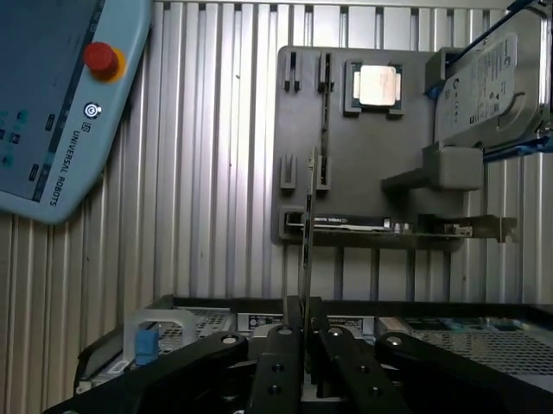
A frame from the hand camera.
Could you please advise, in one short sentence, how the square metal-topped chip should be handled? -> Hold it gently by its edges and avoid touching the contacts on its underside.
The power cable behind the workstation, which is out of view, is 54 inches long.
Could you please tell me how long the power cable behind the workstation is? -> The power cable is 54 inches long.
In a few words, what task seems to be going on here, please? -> Robotic computer hardware assembly or disassembly
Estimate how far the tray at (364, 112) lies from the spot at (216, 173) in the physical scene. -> 174 millimetres
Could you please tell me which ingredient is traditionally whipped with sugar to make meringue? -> Egg whites
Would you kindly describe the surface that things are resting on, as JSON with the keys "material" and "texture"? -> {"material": "metal", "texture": "ridged with parallel grooves"}
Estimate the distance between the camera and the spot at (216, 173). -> 377 millimetres
